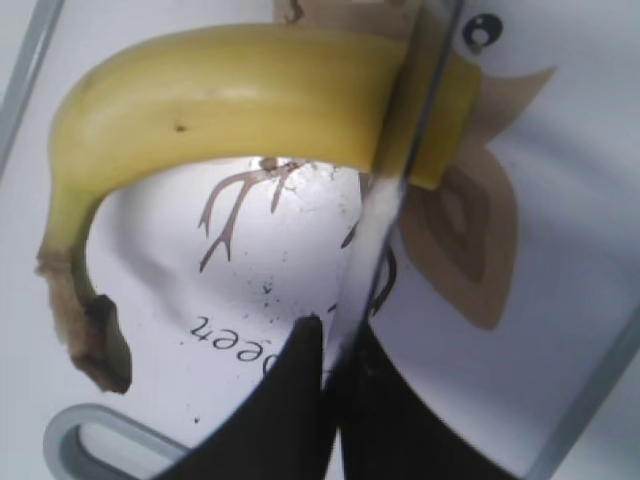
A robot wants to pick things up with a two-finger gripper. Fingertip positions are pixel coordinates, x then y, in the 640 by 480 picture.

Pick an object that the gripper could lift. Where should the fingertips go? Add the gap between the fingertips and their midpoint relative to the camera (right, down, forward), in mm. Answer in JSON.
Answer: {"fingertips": [[90, 30], [242, 206]], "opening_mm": 67, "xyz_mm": [-46, -31, 148]}

